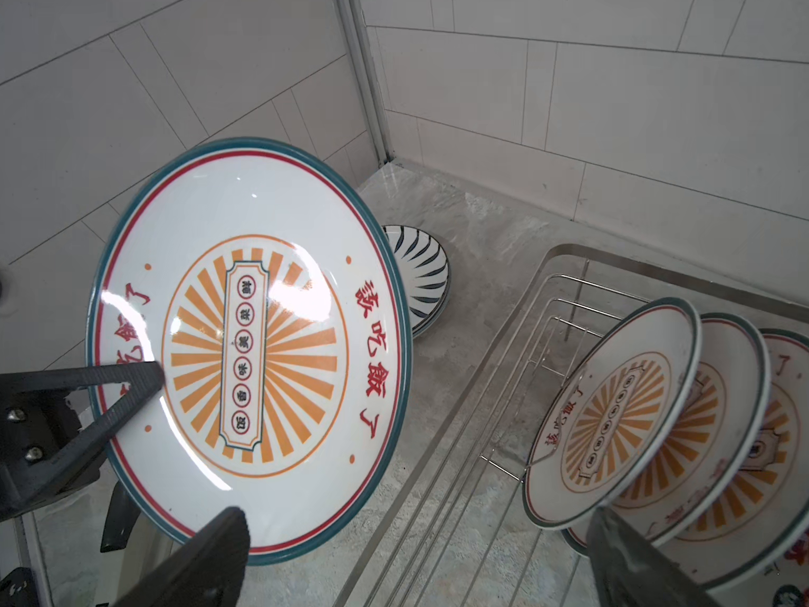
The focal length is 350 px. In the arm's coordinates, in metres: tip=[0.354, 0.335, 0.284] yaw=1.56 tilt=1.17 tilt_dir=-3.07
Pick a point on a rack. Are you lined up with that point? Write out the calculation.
Rack: at (456, 555)
Where the gripper would land if it went straight down: (466, 603)
Gap right in the picture: about -0.005 m
Gap up in the picture: about 0.033 m
Picture right, in the arm's axes = (cos(yaw), sin(yaw)) = (cos(1.56), sin(1.56)) = (0.011, 1.000)
Picture up, in the arm's axes = (-sin(yaw), cos(yaw)) = (-1.000, 0.011)
Move = gap right * picture right + gap up * picture up = -0.005 * (0.011, 1.000) + 0.033 * (-1.000, 0.011) = (-0.033, -0.005) m
Target = tip + move = (0.354, 0.335) + (-0.033, -0.005) = (0.321, 0.330) m
Distance to move = sqrt((-0.033)^2 + (-0.005)^2) = 0.033 m
Lined up (within 0.02 m)? 0.033 >= 0.02, so no
